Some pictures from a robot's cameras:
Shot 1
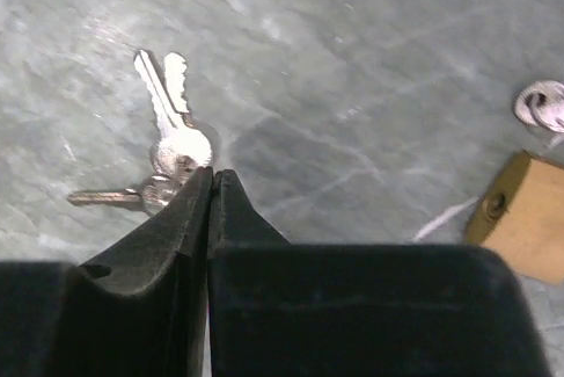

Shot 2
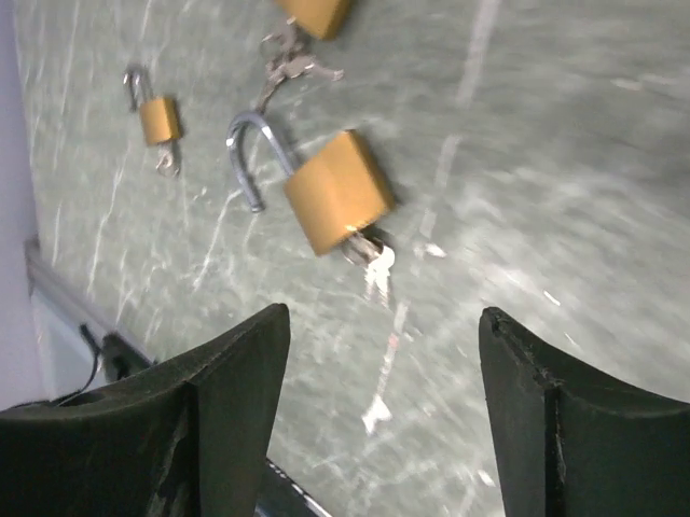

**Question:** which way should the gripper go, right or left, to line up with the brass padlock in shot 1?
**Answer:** Right

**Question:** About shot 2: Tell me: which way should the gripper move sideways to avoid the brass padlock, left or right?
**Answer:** Right

